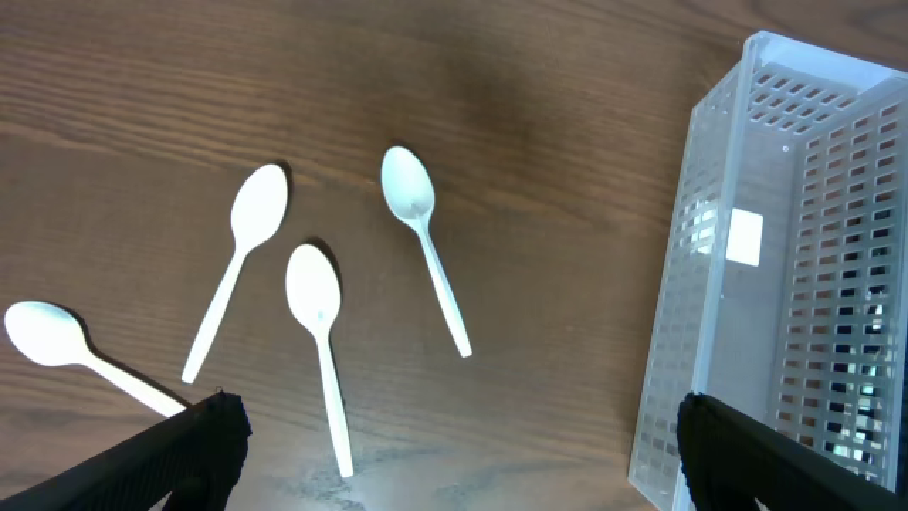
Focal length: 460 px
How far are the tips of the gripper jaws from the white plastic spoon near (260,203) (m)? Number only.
0.300
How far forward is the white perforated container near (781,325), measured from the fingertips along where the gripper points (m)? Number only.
0.242
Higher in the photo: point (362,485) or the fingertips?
the fingertips
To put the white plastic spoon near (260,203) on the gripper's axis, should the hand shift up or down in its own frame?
down
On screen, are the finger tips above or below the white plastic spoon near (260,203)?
below
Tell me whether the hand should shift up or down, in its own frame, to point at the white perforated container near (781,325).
down
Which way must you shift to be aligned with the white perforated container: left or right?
right
